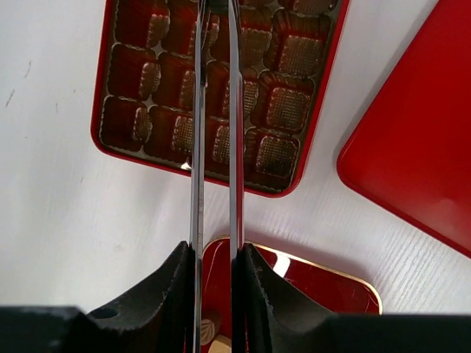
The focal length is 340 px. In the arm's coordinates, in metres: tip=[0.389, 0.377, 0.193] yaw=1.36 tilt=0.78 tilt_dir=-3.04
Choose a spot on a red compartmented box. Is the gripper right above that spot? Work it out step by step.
Red compartmented box: pixel (141, 123)
Where the gripper would land: (275, 201)
Gap right in the image ≈ -0.114 m
Gap up in the image ≈ 0.070 m
Image right, in the arm's axes = (cos(yaw), sin(yaw)) = (cos(1.36), sin(1.36)) = (0.209, 0.978)
Image up, in the arm's axes = (-sin(yaw), cos(yaw)) = (-0.978, 0.209)
Move = gap right * image right + gap up * image up = -0.114 * (0.209, 0.978) + 0.070 * (-0.978, 0.209) = (-0.092, -0.097) m
Target = tip + move = (0.389, 0.377) + (-0.092, -0.097) = (0.297, 0.280) m
Length of the move = sqrt((-0.092)^2 + (-0.097)^2) = 0.134 m
Lined up (within 0.02 m)? 0.134 >= 0.02, so no
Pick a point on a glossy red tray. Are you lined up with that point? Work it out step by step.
Glossy red tray: pixel (421, 152)
Where the gripper would land: (275, 201)
Gap right in the image ≈ 0.119 m
Gap up in the image ≈ 0.047 m
Image right, in the arm's axes = (cos(yaw), sin(yaw)) = (cos(1.36), sin(1.36)) = (0.209, 0.978)
Image up, in the arm's axes = (-sin(yaw), cos(yaw)) = (-0.978, 0.209)
Move = gap right * image right + gap up * image up = 0.119 * (0.209, 0.978) + 0.047 * (-0.978, 0.209) = (-0.021, 0.126) m
Target = tip + move = (0.389, 0.377) + (-0.021, 0.126) = (0.368, 0.503) m
Length of the move = sqrt((-0.021)^2 + 0.126^2) = 0.128 m
Lined up (within 0.02 m)? 0.128 >= 0.02, so no
